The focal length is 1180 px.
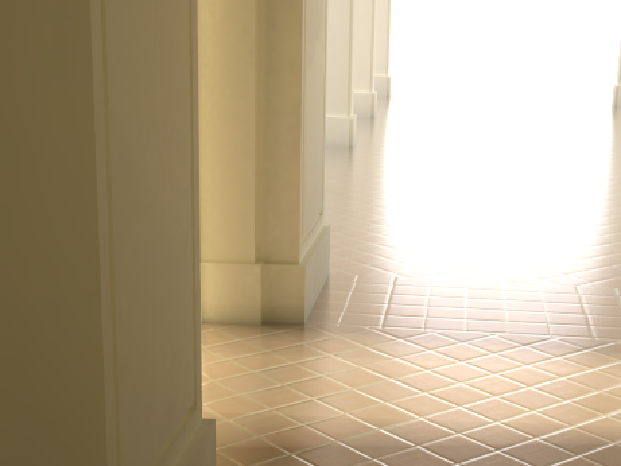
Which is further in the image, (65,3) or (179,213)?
(179,213)

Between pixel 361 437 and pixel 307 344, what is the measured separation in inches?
66.4

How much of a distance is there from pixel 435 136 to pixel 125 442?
1497cm

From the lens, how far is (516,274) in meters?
9.94

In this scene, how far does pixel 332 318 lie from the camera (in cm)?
851

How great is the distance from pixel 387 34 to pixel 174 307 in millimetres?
20312

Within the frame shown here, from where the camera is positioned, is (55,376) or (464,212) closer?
(55,376)

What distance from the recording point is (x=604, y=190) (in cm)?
1415

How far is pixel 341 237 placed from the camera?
36.8ft

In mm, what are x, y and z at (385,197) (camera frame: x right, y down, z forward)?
(855, -395, 13358)

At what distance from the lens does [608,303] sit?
9.05 meters

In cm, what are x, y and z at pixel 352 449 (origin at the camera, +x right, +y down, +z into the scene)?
(22, 113, 611)

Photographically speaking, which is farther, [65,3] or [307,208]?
[307,208]

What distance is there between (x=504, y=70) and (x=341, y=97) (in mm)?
16809

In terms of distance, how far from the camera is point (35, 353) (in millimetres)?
3840

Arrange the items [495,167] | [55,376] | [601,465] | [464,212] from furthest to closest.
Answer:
[495,167]
[464,212]
[601,465]
[55,376]

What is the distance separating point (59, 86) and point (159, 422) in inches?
58.5

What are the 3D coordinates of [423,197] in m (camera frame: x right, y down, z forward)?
(1.29, -0.40, 13.41)

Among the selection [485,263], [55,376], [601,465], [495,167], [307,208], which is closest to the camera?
[55,376]

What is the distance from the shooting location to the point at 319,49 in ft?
29.4

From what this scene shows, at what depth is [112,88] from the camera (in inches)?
151

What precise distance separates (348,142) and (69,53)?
13.7 m

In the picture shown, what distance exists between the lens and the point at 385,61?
80.5 feet
